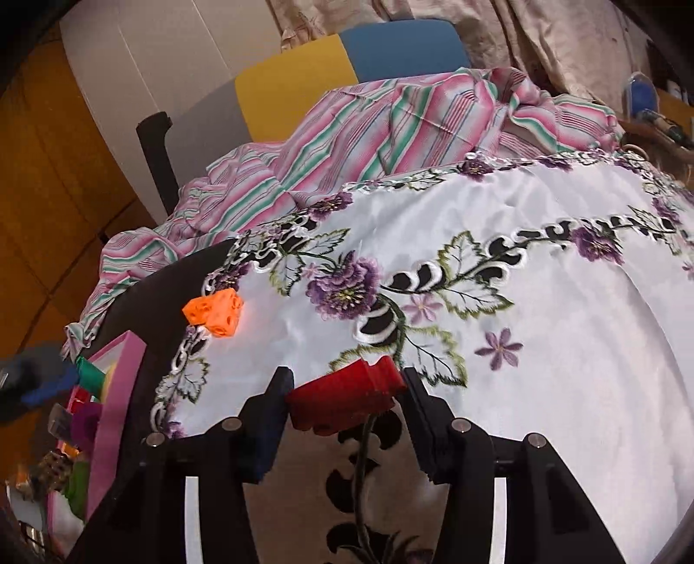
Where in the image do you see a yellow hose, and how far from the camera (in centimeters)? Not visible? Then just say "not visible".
not visible
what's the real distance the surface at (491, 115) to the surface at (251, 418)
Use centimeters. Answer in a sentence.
It's about 49.6 cm.
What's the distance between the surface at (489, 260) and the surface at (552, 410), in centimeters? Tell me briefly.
Estimated: 12.1 cm.
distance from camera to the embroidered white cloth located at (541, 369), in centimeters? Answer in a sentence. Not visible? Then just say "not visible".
The camera is 11.6 cm from the embroidered white cloth located at (541, 369).
